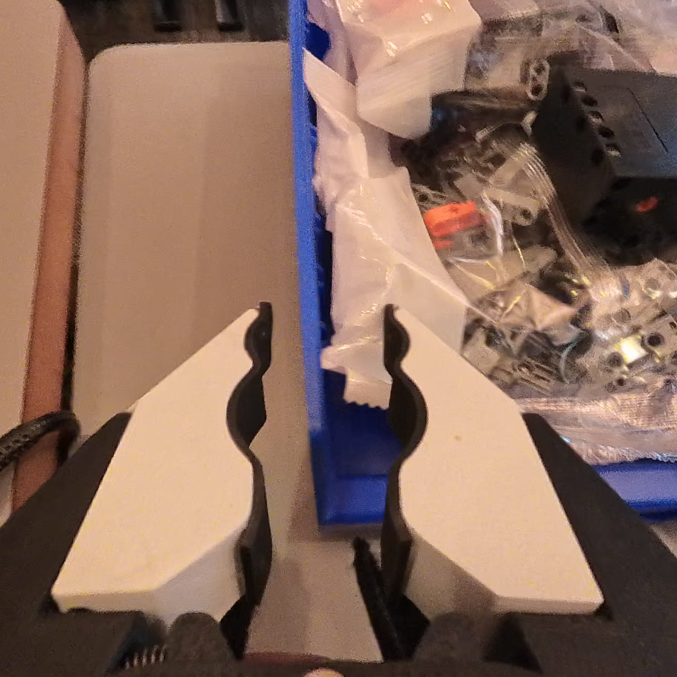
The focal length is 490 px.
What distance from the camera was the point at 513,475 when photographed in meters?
0.080

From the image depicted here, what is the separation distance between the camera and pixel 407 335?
117 millimetres

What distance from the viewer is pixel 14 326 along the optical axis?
19.9 cm

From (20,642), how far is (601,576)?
0.241 feet

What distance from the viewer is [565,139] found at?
0.181 meters

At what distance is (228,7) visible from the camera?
5.021ft

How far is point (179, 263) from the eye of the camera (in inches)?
10.25

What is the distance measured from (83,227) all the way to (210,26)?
1.534 meters

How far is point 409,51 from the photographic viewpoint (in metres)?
0.195

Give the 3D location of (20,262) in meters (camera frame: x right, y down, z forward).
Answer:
(-0.140, -0.032, 0.213)

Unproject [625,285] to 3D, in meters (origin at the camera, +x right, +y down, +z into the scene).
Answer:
(0.097, -0.017, 0.169)

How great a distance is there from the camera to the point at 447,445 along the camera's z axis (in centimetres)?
8.6

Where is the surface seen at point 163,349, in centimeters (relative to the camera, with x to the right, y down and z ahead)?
(-8.6, 0.7, 23.7)

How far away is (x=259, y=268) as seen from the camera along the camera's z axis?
264 mm
